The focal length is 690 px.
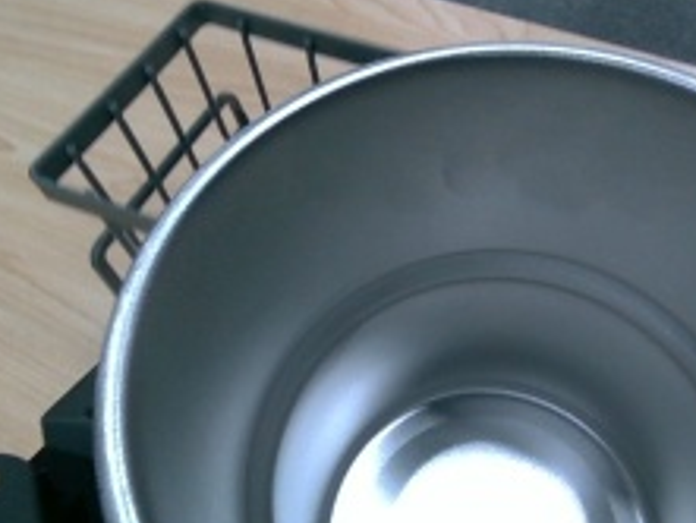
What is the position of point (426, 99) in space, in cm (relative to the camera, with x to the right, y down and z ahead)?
(0.9, -1.7, 7.3)

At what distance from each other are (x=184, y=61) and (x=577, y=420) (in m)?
0.36

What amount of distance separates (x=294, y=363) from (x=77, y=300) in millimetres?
257

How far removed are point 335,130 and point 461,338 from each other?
0.04 m

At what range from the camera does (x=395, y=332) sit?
95 millimetres

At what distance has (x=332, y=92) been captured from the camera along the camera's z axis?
6.9 centimetres

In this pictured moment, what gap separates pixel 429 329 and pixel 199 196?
0.04 metres

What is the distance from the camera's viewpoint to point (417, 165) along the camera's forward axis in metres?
0.08

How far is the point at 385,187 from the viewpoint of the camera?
8.0 centimetres

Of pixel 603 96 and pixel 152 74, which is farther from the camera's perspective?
pixel 152 74

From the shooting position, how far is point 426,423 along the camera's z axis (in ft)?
0.34

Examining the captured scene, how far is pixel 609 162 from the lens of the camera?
0.07 metres

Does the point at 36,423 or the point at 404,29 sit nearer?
the point at 36,423

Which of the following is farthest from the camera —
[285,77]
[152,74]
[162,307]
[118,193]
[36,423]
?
[285,77]

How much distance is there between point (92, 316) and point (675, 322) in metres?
0.28

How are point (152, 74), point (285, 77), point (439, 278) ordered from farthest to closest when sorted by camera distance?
point (285, 77)
point (152, 74)
point (439, 278)

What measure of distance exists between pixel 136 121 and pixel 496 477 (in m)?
0.33

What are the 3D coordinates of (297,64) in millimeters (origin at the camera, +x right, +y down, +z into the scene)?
(-26, -108, 388)

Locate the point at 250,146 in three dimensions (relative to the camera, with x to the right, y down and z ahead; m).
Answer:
(-0.009, -0.011, 0.067)

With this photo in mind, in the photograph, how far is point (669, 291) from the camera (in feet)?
0.26

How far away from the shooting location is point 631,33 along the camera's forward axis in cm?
131.9

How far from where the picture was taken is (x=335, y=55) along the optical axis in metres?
0.24

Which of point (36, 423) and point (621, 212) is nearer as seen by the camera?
point (621, 212)
